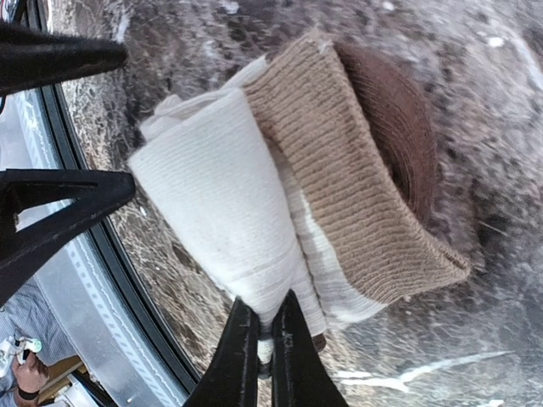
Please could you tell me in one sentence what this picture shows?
Black gripper fingers are pinching a folded bundle of white, tan and brown knitted fabric, which looks like socks, on a speckled stone-like surface, with part of a person visible at the lower left.
Which one is more in the foreground, the spot at (59, 262) or the spot at (476, 294)?
The spot at (476, 294)
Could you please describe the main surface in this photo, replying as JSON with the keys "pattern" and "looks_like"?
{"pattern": "mottled and speckled grey-brown with pale streaks", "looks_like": "polished stone, such as granite"}
I'd like to know the distance between the half-rolled cream sock at (221, 203) and the spot at (476, 294).
7.9cm
What's the length of the vector from the spot at (60, 144) to the spot at (213, 177)?
18.8cm
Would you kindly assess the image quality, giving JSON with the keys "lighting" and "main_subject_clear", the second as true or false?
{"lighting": "bright enough to see details, with some reflections on the shiny surface", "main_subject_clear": true}
